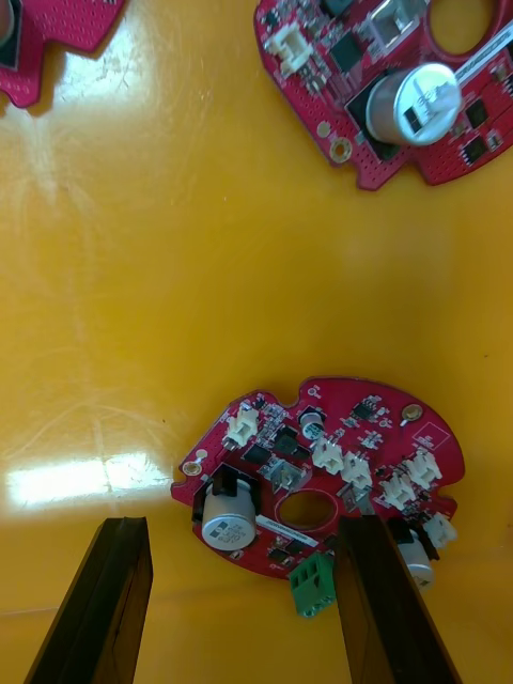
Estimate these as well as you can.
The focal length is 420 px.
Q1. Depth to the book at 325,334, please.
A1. I can't see the book here.

